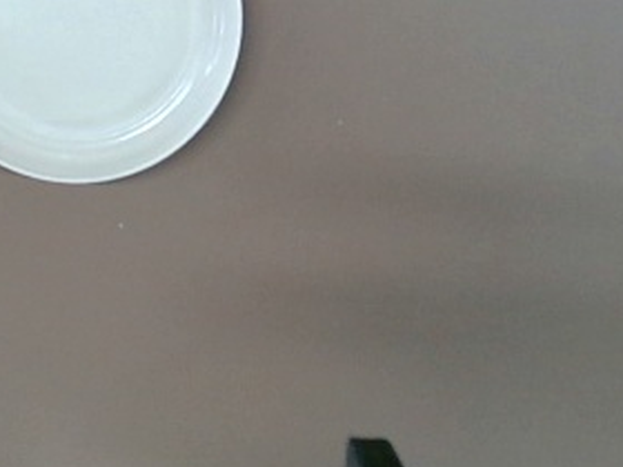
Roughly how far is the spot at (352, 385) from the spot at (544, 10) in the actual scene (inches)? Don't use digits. eleven inches
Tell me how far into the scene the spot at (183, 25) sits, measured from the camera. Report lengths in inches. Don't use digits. twenty inches
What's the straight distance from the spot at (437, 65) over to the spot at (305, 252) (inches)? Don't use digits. six inches
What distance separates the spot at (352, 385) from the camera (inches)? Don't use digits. twenty-four inches
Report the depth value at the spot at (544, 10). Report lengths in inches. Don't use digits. twenty-two inches
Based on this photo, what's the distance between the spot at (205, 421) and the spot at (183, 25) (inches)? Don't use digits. eleven inches
